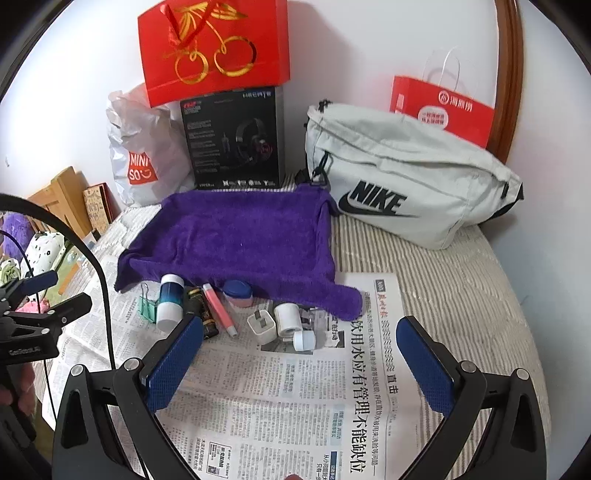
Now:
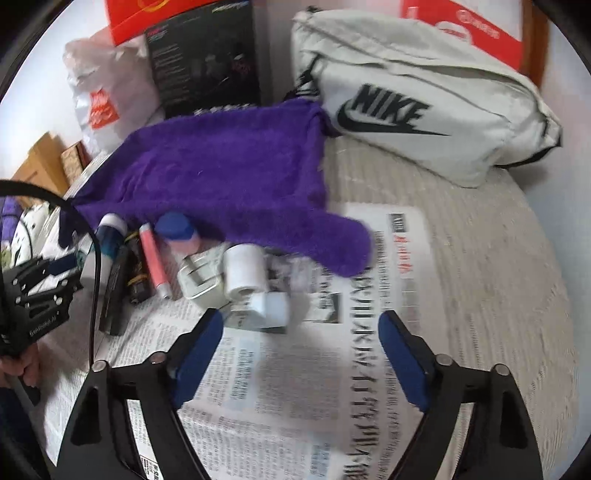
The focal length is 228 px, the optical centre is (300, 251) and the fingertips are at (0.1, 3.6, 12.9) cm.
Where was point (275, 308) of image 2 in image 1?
[308, 340]
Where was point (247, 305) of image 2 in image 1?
[291, 338]
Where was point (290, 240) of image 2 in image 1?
[312, 300]
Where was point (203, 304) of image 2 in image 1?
[263, 338]
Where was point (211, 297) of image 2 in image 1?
[269, 334]
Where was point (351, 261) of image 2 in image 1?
[350, 312]
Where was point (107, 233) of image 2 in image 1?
[172, 287]
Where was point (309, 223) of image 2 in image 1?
[326, 291]
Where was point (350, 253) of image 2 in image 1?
[350, 307]
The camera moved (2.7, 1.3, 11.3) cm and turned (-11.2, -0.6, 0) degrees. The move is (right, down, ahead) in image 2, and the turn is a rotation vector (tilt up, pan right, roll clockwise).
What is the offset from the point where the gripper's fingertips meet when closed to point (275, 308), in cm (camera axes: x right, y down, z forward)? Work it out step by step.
Same point in image 1: (308, 340)
Lens distortion: small
Corrected for the turn = (308, 340) rotated by (11.2, 0.6, 0) degrees = (310, 292)
Disparity in x = 310 - 275 = 35 px
Pixels from centre = 310 - 300 = 10 px
Depth = (focal length · move right - pixels from centre · move ahead) / disparity = (228 · 2.7 - 10 · 11.3) / 35 = (615.6 - 113) / 35 = 502.6 / 35 = 14.4 cm
Right of the camera = (x - centre x) · depth / focal length = (275 - 300) · 14.4 / 228 = -1.6 cm
Down from the camera = (y - centre y) · depth / focal length = (308 - 251) · 14.4 / 228 = 3.6 cm
From the fingertips = (right, down, depth) - fingertips = (-1.6, 3.6, 14.4) - (0.1, 3.6, 12.9) = (-1.7, 0.0, 1.5) cm
Would the fingertips close on that exact spot? maybe
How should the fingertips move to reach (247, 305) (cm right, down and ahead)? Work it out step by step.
Same point in image 1: (291, 338)
Lens distortion: small
Corrected for the turn = (291, 338) rotated by (11.2, 0.6, 0) degrees = (294, 290)
Disparity in x = 294 - 247 = 47 px
Pixels from centre = 294 - 300 = -6 px
Depth = (focal length · move right - pixels from centre · move ahead) / disparity = (228 · 2.7 - (-6) · 11.3) / 47 = (615.6 - (-67.8)) / 47 = 683.4 / 47 = 14.5 cm
Right of the camera ≈ -3.6 cm
Down from the camera ≈ 3.6 cm
From the fingertips = (right, down, depth) - fingertips = (-3.6, 3.6, 14.5) - (0.1, 3.6, 12.9) = (-3.7, 0.0, 1.6) cm
Would the fingertips close on that exact spot? no
